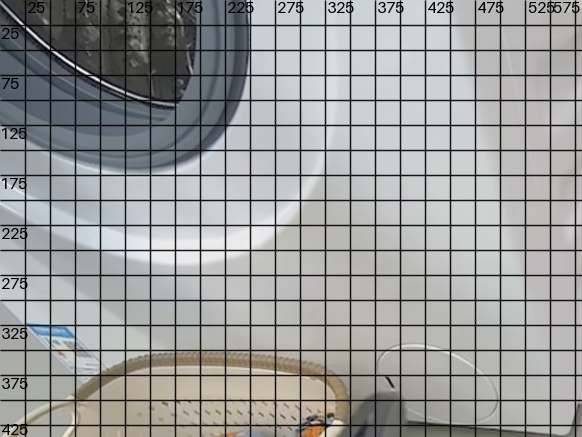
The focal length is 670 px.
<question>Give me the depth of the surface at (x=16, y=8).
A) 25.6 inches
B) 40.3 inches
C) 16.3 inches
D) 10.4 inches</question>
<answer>A) 25.6 inches</answer>
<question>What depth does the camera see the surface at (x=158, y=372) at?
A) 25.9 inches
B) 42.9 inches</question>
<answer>A) 25.9 inches</answer>
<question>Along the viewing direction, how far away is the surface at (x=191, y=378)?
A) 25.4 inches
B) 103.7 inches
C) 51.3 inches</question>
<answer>A) 25.4 inches</answer>
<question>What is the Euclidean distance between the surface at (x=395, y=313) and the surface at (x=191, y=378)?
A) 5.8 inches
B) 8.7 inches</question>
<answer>B) 8.7 inches</answer>
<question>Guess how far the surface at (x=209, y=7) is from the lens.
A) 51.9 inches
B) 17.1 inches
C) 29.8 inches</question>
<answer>B) 17.1 inches</answer>
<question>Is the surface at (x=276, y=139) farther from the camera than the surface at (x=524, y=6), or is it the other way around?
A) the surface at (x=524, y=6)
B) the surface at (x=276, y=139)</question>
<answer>B) the surface at (x=276, y=139)</answer>
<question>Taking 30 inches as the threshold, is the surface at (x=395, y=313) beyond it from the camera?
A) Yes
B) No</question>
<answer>B) No</answer>
